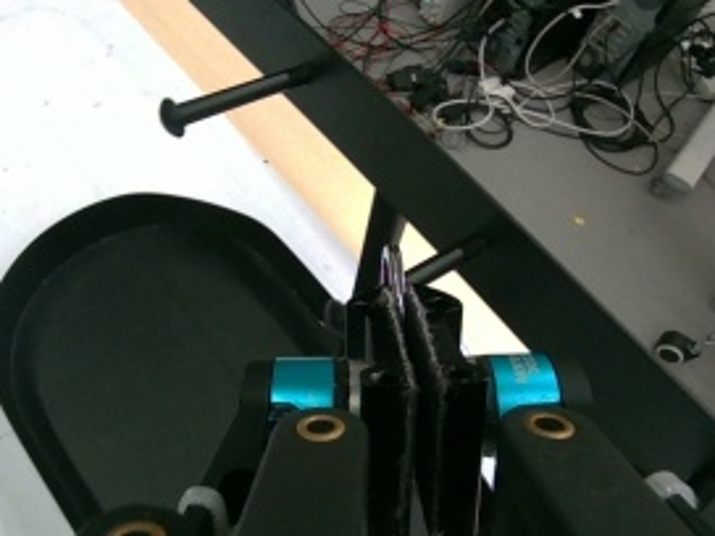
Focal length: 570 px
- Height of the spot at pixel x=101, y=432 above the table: 0.0cm
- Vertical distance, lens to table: 28.5cm
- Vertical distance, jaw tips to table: 18.5cm
